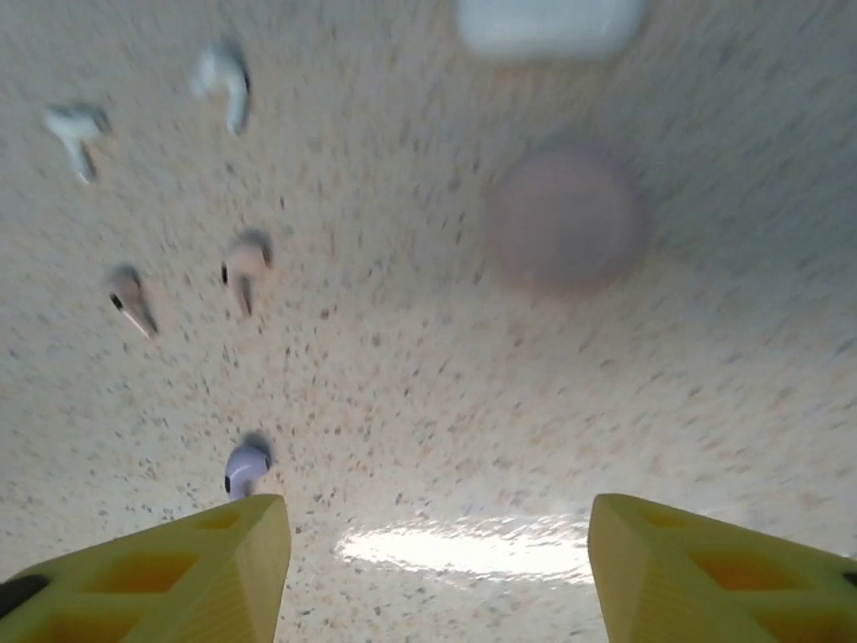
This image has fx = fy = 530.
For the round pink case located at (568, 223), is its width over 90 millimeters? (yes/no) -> no
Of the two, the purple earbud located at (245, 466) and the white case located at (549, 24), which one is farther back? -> The purple earbud is further away.
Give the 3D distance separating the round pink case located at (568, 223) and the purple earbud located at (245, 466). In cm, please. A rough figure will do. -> approx 16 centimeters
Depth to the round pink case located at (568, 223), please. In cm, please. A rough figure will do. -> 18 centimeters, roughly.
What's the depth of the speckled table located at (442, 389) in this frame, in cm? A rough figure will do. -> 20 centimeters.
